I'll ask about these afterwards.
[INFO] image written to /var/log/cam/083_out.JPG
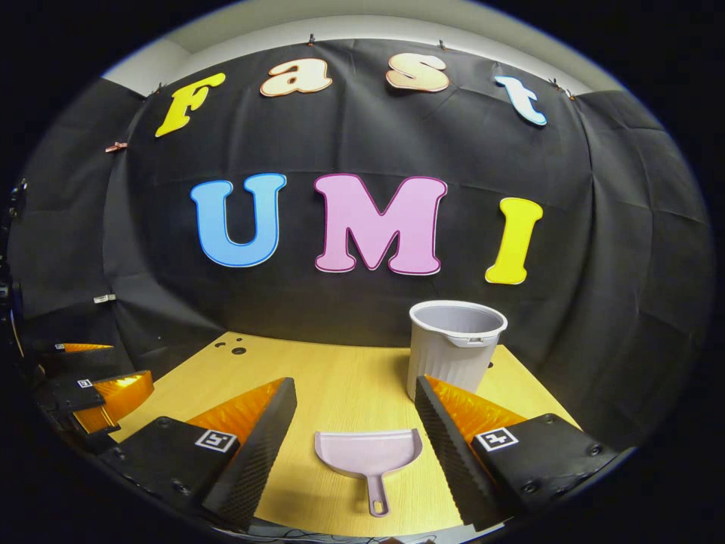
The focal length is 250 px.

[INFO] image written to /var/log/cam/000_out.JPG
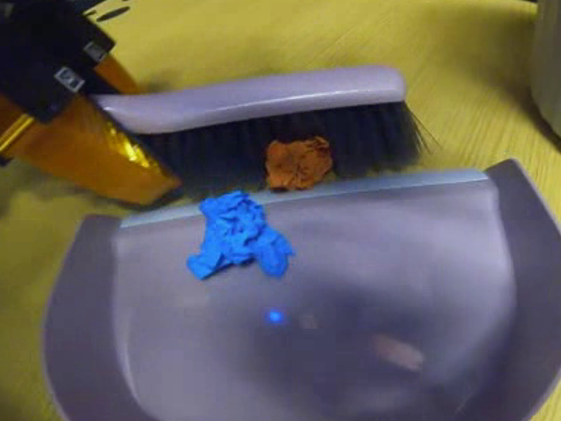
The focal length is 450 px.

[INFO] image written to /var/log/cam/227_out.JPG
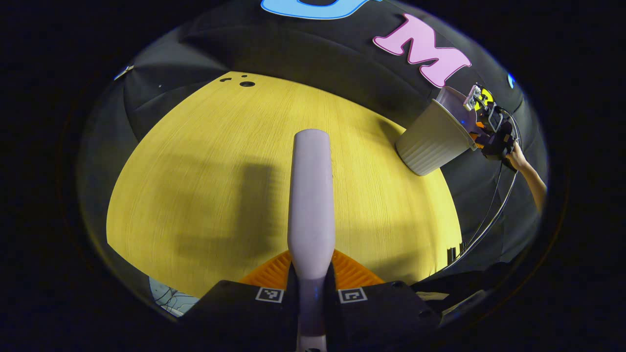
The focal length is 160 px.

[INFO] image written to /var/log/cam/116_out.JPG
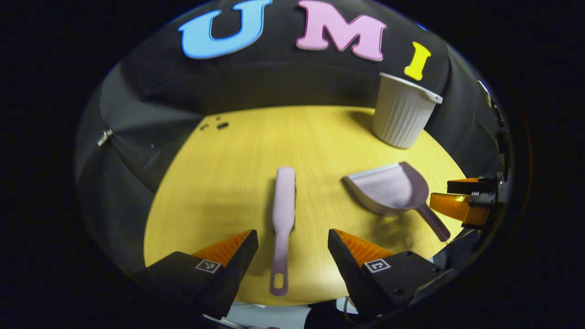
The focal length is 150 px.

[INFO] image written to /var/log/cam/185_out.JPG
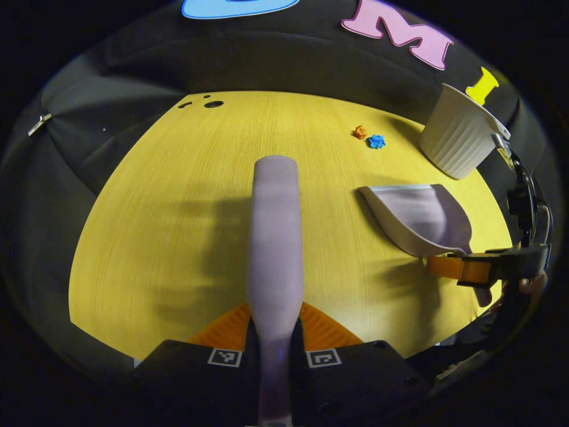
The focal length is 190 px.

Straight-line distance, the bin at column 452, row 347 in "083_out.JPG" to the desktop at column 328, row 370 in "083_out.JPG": 36.7 cm.
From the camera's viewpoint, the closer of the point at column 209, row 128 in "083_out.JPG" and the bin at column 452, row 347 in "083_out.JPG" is the bin at column 452, row 347 in "083_out.JPG".
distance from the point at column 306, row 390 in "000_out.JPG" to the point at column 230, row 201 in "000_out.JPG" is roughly 10.0 cm
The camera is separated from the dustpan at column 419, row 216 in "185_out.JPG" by 26.5 cm.
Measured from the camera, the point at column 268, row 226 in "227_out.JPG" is 21.0 cm away.
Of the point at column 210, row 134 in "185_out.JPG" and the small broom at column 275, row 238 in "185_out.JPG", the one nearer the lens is the small broom at column 275, row 238 in "185_out.JPG".
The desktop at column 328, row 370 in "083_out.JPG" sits 61.6 cm from the camera.
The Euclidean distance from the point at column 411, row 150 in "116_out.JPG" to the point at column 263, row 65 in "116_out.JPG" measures 65.9 cm.
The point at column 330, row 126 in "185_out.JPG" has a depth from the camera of 39.9 cm.
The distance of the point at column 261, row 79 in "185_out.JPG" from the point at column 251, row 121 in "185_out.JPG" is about 27.7 cm.
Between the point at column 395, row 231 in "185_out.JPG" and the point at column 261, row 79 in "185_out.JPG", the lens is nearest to the point at column 395, row 231 in "185_out.JPG".
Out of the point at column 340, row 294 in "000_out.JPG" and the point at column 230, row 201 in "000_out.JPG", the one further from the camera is the point at column 230, row 201 in "000_out.JPG".
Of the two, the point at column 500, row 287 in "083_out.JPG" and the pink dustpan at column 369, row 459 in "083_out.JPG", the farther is the point at column 500, row 287 in "083_out.JPG".
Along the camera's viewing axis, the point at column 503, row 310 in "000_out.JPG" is 14.9 cm out.
